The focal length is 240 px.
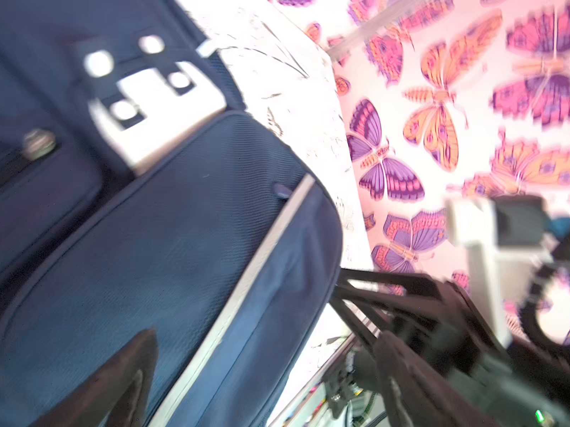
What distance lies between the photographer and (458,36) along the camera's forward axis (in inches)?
23.85

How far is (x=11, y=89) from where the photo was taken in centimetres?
13.2

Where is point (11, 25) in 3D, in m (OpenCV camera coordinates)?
(-0.176, -0.113, 0.138)

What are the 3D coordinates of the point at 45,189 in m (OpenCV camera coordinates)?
(-0.144, -0.013, 0.132)

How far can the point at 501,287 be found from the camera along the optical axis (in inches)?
6.83

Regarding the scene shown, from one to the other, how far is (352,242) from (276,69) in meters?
0.415

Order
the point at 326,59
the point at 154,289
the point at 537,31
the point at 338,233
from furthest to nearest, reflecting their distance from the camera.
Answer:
1. the point at 326,59
2. the point at 537,31
3. the point at 338,233
4. the point at 154,289

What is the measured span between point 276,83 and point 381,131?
397mm

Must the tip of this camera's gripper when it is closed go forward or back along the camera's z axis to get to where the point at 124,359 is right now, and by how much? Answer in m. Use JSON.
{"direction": "back", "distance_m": 0.022}

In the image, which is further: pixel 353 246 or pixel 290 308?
pixel 353 246

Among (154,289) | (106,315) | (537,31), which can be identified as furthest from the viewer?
(537,31)

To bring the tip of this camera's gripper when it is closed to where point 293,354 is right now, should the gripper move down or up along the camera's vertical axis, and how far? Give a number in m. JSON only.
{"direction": "down", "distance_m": 0.059}

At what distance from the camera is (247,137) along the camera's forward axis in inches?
9.55

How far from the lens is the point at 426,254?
26.80 inches

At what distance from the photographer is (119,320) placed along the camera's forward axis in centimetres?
13.4

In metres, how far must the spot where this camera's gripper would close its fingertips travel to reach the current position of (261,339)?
0.108

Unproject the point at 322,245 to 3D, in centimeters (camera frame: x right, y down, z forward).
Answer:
(3.5, 2.9, 24.0)

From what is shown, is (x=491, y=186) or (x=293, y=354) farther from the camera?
(x=491, y=186)

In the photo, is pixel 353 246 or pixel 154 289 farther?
pixel 353 246

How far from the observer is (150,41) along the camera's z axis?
20.8cm

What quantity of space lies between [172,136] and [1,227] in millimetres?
117

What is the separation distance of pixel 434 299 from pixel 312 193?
0.134m

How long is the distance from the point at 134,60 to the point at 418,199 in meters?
0.700

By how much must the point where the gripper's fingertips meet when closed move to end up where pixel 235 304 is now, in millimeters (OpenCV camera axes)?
(-31, 16, 84)

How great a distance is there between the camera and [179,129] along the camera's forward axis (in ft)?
0.653

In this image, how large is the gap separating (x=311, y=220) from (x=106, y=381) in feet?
0.648

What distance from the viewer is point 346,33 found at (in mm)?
719
